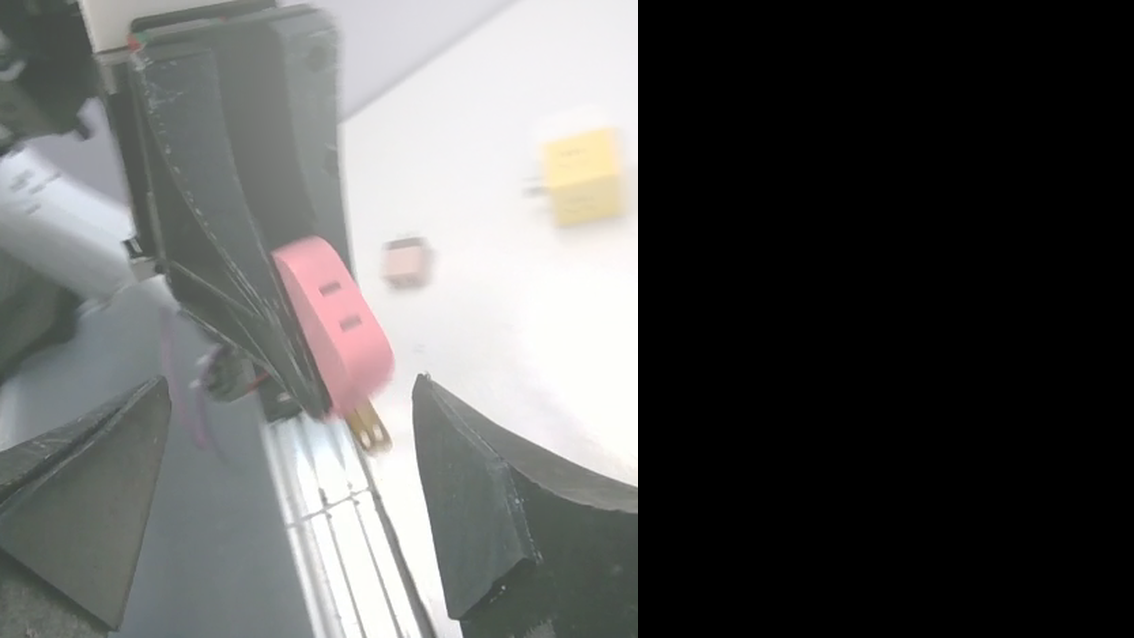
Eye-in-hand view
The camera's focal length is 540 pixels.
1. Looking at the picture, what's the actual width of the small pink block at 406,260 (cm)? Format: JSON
{"estimate_cm": 5.1}
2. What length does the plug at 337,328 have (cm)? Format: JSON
{"estimate_cm": 5.4}
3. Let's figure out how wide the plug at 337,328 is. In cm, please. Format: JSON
{"estimate_cm": 2.2}
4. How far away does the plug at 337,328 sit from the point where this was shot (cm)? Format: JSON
{"estimate_cm": 16.3}
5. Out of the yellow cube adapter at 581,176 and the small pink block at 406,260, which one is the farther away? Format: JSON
{"estimate": "small pink block"}
